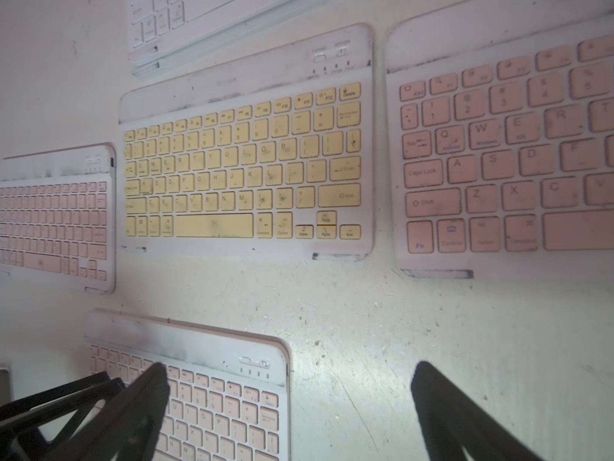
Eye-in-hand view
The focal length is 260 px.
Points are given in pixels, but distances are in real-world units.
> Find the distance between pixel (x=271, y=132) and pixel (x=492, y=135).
14.5 centimetres
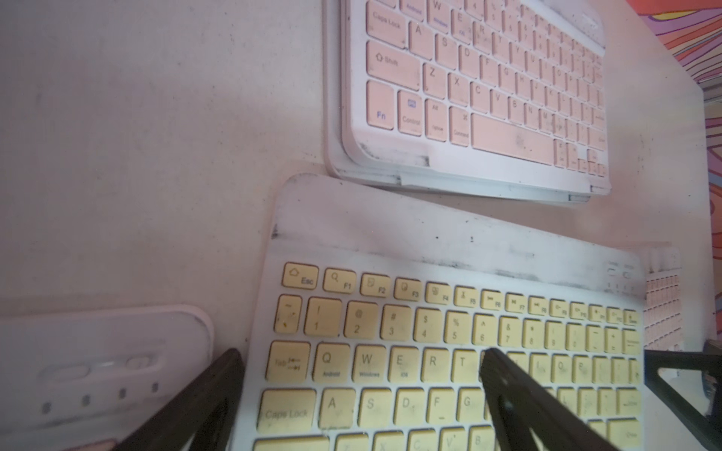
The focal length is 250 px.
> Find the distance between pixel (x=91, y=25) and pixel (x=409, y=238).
13.4 centimetres
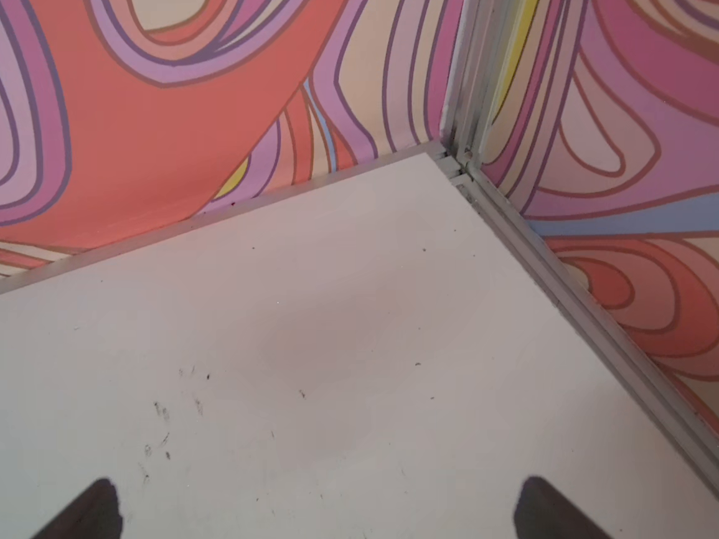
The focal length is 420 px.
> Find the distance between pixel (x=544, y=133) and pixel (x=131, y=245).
38.2 centimetres
